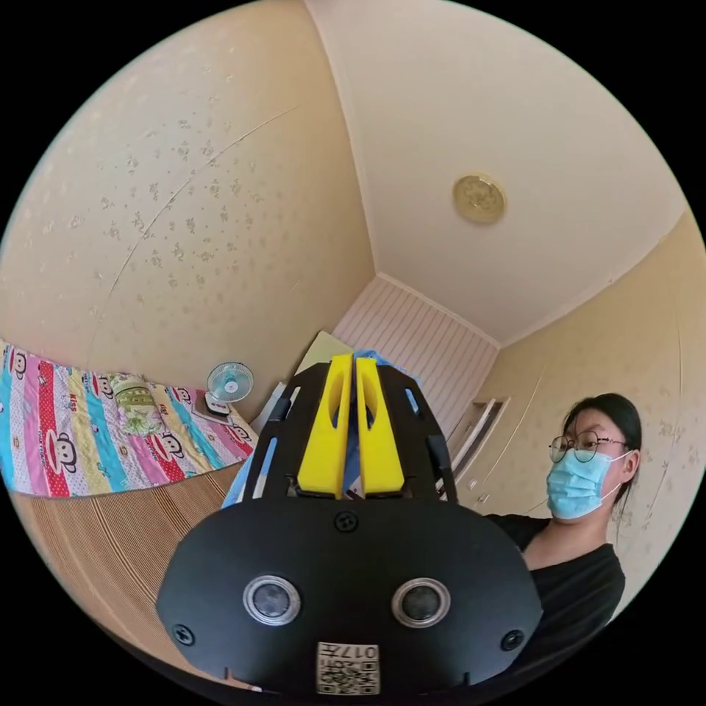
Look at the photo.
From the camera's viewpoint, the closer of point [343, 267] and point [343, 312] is point [343, 267].
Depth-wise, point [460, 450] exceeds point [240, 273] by 0.67 m.
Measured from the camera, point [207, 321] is 1.46 m away.
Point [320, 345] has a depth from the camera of 3.15 m.
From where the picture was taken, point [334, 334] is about 3.56 m away.
